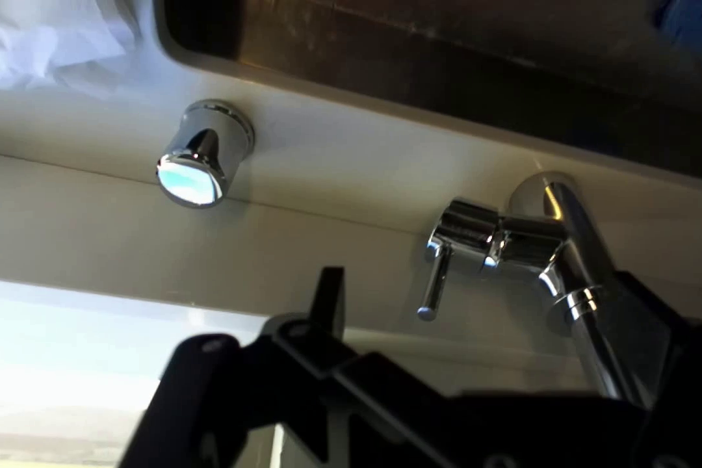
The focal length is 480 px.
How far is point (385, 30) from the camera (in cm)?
43.1
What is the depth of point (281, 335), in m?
0.113
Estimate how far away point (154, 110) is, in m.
0.308
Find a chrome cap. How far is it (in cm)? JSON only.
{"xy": [205, 153], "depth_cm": 27.7}
